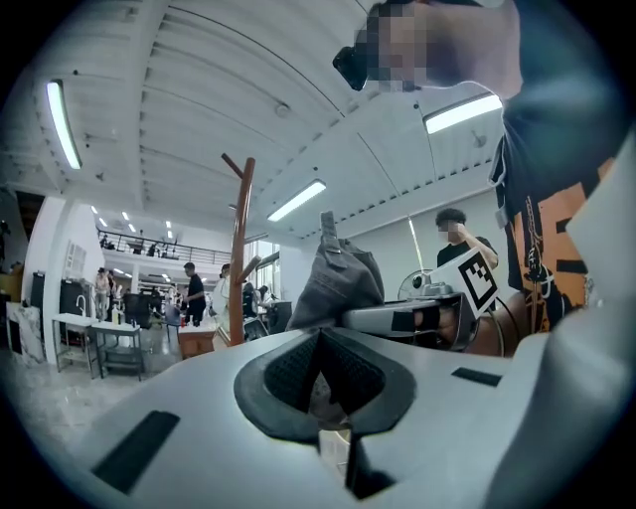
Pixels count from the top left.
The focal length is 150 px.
* **3D dist the surface at (352, 203) to the surface at (207, 180):** 8.2 feet
* **the surface at (207, 180) z distance from camera:** 5.8 feet
* **camera range to the surface at (352, 203):** 9.2 feet
* **farther of the surface at (362, 235) and the surface at (206, 253):** the surface at (206, 253)
* **the surface at (355, 187) z distance from camera:** 7.7 feet
